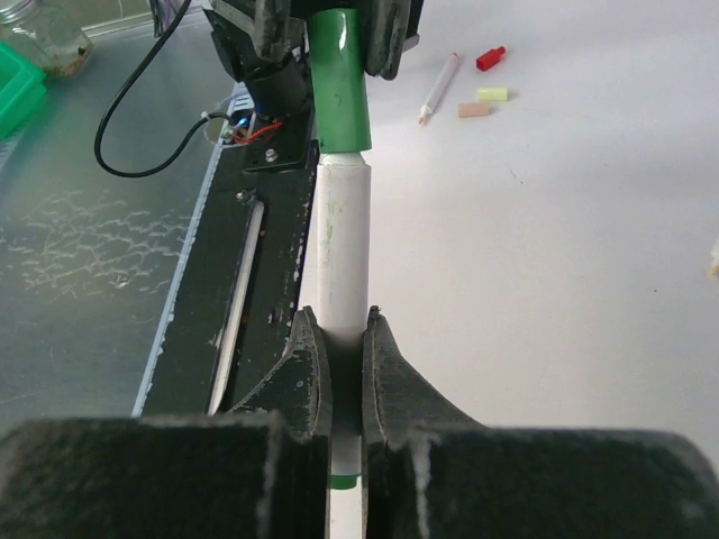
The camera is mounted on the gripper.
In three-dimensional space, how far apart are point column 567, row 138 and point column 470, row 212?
About 122 mm
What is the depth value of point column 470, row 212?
About 429 mm
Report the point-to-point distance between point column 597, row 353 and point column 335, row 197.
About 294 mm
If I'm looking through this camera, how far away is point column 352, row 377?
About 95 mm
